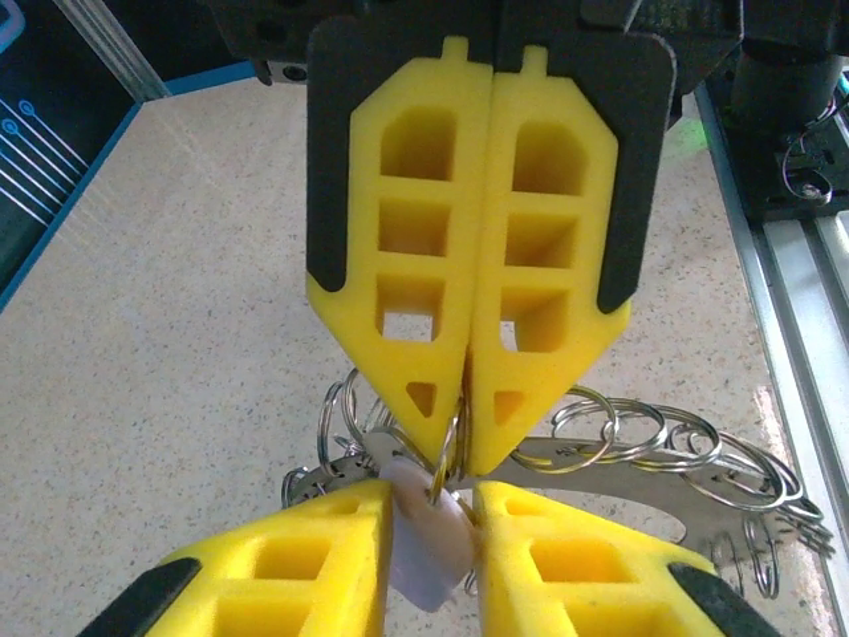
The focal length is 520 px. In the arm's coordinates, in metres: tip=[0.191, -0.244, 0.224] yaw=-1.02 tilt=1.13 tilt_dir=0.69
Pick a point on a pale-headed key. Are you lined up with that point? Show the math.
Pale-headed key: at (431, 551)
Going straight down, the gripper lands at: (431, 507)
Error right in the image ≈ -0.001 m
Error up in the image ≈ -0.006 m
Image right, in the arm's axes = (cos(yaw), sin(yaw)) = (cos(-1.02), sin(-1.02)) = (0.523, -0.852)
Image up, in the arm's axes = (-sin(yaw), cos(yaw)) = (0.852, 0.523)
Move = error right · image right + error up · image up = -0.001 · (0.523, -0.852) + (-0.006) · (0.852, 0.523) = (-0.006, -0.002) m
New position = tip + move = (0.191, -0.244) + (-0.006, -0.002) = (0.185, -0.246) m
Length of the move = √((-0.006)² + (-0.002)²) = 0.006 m
Lined up (within 0.02 m)? 0.006 < 0.02, so yes
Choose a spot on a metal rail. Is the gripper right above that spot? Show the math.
Metal rail: at (796, 305)
Going straight down, the gripper lands at: (431, 507)
Error right in the image ≈ 0.169 m
Error up in the image ≈ 0.167 m
Image right, in the arm's axes = (cos(yaw), sin(yaw)) = (cos(-1.02), sin(-1.02)) = (0.523, -0.852)
Image up, in the arm's axes = (-sin(yaw), cos(yaw)) = (0.852, 0.523)
Move = error right · image right + error up · image up = 0.169 · (0.523, -0.852) + 0.167 · (0.852, 0.523) = (0.231, -0.057) m
New position = tip + move = (0.191, -0.244) + (0.231, -0.057) = (0.422, -0.301) m
Length of the move = √(0.231² + (-0.057)²) = 0.238 m
Lined up (within 0.02 m)? 0.238 ≥ 0.02, so no
